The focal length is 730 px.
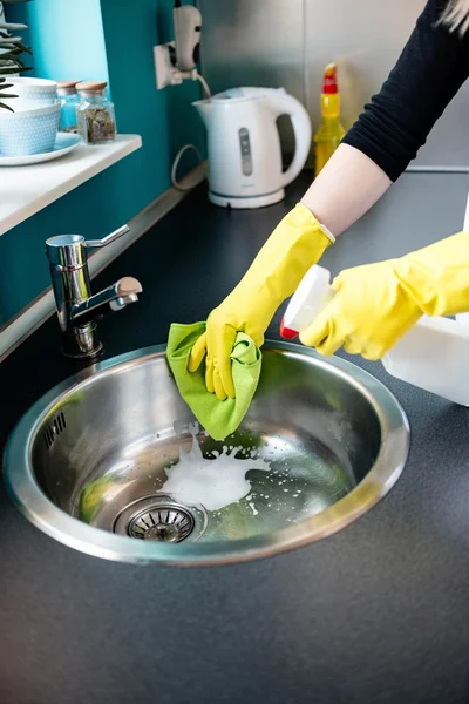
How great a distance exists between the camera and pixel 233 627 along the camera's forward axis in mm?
638

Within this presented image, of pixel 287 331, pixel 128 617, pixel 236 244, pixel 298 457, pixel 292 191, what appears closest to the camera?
pixel 128 617

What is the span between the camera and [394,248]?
1472mm

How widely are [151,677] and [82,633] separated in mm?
82

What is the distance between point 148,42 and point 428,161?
31.3 inches

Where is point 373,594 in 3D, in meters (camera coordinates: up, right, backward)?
(-0.22, 0.13, -0.67)

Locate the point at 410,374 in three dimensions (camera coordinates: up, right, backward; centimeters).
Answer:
(-3, 23, -94)

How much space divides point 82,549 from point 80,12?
1061 mm

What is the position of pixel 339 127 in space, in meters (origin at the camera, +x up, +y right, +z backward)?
(0.58, 0.27, -1.89)

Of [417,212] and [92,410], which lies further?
[417,212]

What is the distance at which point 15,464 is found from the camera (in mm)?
868

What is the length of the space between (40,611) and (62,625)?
3 centimetres

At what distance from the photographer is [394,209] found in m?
1.69

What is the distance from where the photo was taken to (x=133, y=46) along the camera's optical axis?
5.09 ft

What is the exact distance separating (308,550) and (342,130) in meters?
1.43

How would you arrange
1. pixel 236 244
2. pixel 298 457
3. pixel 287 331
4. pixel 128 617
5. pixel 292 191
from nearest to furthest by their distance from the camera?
pixel 128 617, pixel 287 331, pixel 298 457, pixel 236 244, pixel 292 191

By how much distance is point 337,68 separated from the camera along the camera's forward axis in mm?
1910

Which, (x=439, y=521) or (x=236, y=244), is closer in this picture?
(x=439, y=521)

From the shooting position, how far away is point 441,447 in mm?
867

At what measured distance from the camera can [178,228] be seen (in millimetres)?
1678

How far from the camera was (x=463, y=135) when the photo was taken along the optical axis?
74.6 inches

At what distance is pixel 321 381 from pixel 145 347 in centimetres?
28
